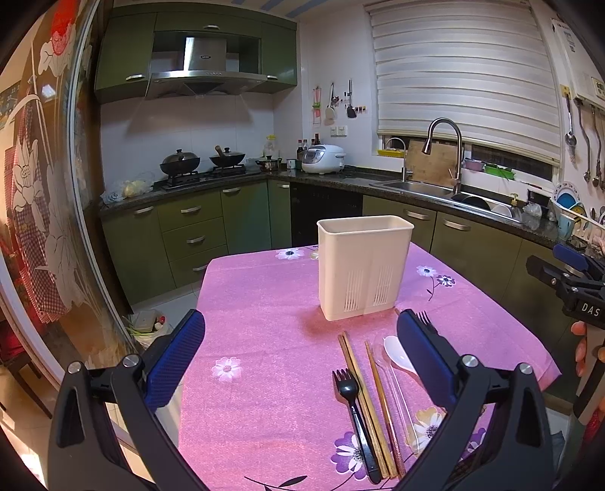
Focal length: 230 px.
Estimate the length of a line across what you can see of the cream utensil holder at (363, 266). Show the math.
Physical span ≈ 16.7 cm
Edge pixels: (365, 216), (367, 314)
Span in the image = √((367 − 365)² + (314 − 216)²) = 98 px
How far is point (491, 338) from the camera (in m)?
0.281
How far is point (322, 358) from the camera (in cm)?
30.2
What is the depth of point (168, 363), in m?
0.071
